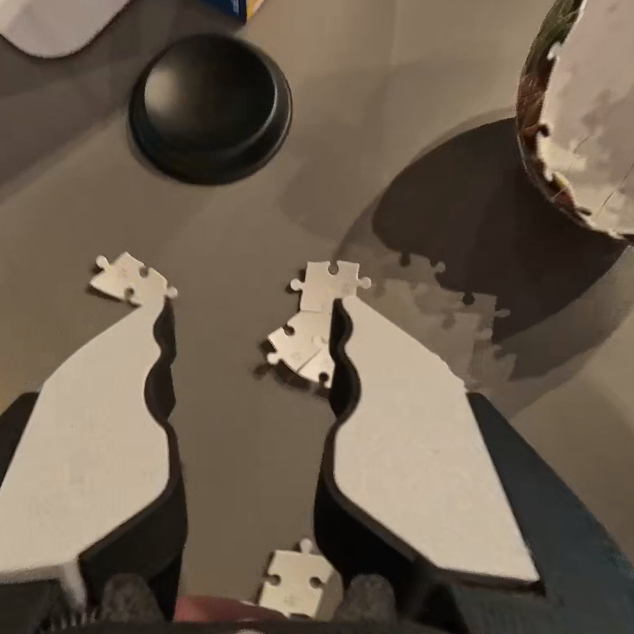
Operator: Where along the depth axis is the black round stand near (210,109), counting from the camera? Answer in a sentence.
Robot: The camera sees the black round stand near (210,109) at a depth of 9.7in.
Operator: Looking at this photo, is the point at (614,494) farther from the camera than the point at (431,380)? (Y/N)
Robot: Y.
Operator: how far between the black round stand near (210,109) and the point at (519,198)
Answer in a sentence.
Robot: The straight-line distance between the black round stand near (210,109) and the point at (519,198) is 6.8in.
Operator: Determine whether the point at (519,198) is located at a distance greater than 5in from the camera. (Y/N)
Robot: Y.
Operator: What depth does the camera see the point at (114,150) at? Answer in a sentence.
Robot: The depth at the point at (114,150) is 9.8in.
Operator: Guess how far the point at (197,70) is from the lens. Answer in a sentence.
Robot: The point at (197,70) lies at roughly 9.8in from the camera.
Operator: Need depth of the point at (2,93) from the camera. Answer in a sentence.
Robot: The range from the camera to the point at (2,93) is 9.8in.
